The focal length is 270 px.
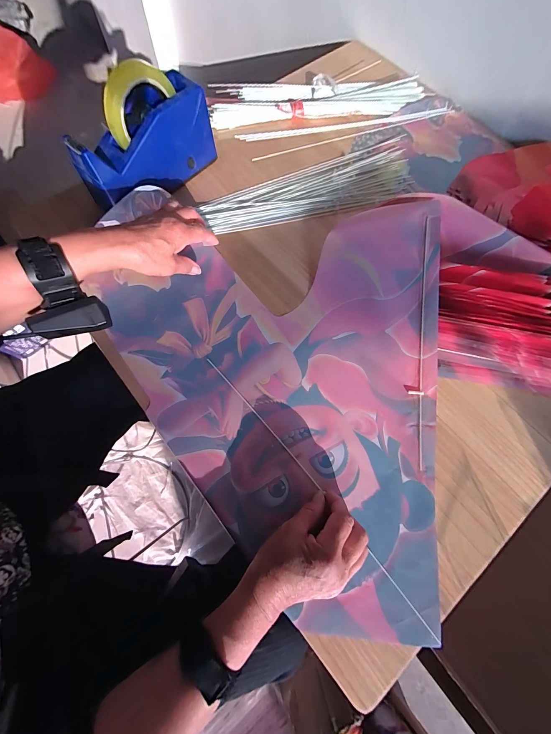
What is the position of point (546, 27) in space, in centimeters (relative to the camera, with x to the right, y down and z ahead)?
(73.7, -92.3, 78.7)

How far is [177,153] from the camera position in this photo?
416mm

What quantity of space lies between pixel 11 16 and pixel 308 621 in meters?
2.614

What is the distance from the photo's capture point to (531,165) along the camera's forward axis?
0.475m

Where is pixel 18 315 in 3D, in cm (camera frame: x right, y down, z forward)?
(-26.0, -5.1, 26.8)

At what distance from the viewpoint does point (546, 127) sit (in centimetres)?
47.1

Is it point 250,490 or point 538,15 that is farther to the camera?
point 538,15

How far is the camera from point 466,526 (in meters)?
0.310

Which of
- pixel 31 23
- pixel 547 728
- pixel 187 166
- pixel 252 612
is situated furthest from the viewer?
pixel 31 23

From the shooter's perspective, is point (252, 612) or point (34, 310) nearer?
point (252, 612)

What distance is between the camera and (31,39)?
4.554 ft

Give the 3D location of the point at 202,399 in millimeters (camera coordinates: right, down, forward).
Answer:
(-93, 43, 339)

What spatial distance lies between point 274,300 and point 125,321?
0.689 ft

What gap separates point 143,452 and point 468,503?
0.797 m

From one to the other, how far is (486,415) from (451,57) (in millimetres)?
1200

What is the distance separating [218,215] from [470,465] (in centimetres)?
49.7

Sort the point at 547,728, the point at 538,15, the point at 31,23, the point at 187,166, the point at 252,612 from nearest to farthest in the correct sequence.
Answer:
the point at 252,612
the point at 547,728
the point at 187,166
the point at 538,15
the point at 31,23

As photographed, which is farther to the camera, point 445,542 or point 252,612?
point 445,542

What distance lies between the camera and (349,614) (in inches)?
10.81

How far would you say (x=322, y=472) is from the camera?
0.320 metres

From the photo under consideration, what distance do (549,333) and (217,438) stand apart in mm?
440

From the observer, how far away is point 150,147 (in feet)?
1.266

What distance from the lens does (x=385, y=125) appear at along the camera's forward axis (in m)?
0.516
